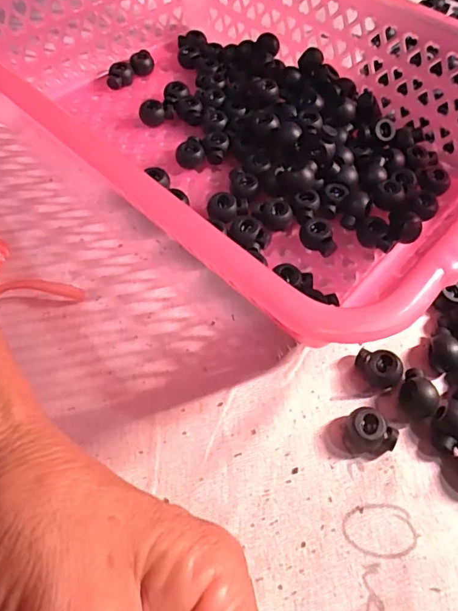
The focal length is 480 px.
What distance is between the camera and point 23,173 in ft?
0.968

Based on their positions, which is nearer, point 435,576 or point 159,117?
point 435,576

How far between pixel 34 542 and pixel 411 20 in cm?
30.9

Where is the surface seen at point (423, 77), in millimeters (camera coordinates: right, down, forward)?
(121, -142, 276)

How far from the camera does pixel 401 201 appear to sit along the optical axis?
26.0 cm

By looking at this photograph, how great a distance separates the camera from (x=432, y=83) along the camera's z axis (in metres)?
0.274

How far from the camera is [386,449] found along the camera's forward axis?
0.222 m

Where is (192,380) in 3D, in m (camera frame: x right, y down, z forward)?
(-0.017, 0.035, 0.239)

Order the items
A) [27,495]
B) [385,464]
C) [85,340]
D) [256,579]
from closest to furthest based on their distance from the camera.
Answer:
[27,495] → [256,579] → [385,464] → [85,340]

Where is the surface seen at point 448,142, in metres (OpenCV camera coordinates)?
(0.140, -0.104, 0.285)

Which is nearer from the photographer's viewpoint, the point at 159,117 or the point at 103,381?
the point at 103,381

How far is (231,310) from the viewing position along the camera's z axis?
0.256 meters

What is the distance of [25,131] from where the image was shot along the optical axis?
1.010ft

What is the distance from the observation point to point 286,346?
247 millimetres

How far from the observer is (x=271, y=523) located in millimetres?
211

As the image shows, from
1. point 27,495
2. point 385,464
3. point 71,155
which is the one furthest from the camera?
point 71,155

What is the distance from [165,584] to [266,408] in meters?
0.097

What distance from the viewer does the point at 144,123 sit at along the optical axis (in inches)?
12.30

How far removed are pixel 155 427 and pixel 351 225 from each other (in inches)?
5.85

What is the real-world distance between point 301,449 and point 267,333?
57 mm

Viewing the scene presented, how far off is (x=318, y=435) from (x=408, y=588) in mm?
65

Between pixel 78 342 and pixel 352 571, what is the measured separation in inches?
6.18
